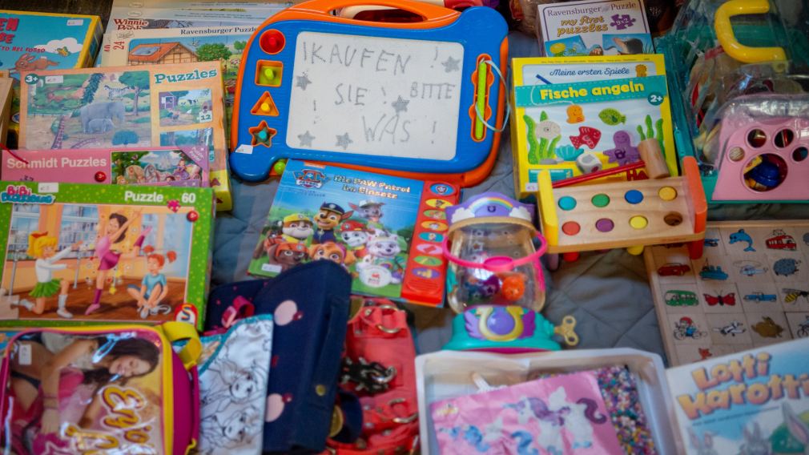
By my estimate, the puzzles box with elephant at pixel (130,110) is 5.2ft from the camera.
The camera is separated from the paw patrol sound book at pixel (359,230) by 5.0ft.
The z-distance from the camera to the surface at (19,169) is 5.0ft.
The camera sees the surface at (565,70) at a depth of 5.2ft.
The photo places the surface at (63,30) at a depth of 5.6ft.
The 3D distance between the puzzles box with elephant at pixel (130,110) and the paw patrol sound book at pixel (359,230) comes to 1.2ft.
